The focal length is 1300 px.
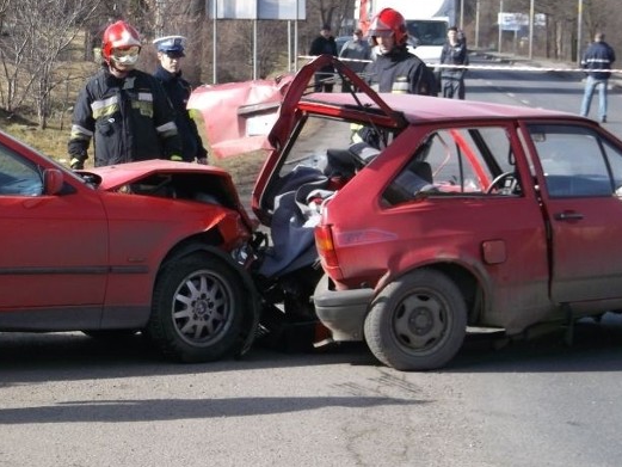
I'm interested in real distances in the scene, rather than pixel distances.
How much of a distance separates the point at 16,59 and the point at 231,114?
893cm

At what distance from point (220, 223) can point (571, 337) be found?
2.31 m

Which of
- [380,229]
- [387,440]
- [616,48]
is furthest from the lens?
[616,48]

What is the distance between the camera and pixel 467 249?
756 centimetres

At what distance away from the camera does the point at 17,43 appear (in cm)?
2169

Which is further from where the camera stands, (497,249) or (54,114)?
(54,114)

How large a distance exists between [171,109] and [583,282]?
3257 mm

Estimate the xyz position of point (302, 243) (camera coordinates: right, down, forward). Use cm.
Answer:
(-5, 6, 814)

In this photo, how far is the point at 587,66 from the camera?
27.6 m

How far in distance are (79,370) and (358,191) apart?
6.37 ft

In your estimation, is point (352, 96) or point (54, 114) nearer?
point (352, 96)

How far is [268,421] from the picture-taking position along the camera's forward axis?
653cm

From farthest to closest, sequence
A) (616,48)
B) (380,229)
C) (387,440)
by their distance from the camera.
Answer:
(616,48) → (380,229) → (387,440)

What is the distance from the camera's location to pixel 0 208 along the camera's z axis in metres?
7.11

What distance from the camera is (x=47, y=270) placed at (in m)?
7.20

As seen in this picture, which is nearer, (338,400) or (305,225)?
(338,400)

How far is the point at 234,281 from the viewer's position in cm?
772

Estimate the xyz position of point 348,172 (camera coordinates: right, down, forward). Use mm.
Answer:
(233, -384, 8212)

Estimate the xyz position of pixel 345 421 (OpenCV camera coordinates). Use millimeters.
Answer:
(174, 942, 6578)

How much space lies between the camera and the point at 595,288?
7.93 m

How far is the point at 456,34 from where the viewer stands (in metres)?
26.8

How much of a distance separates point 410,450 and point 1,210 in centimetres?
263

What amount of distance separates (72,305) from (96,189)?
68cm
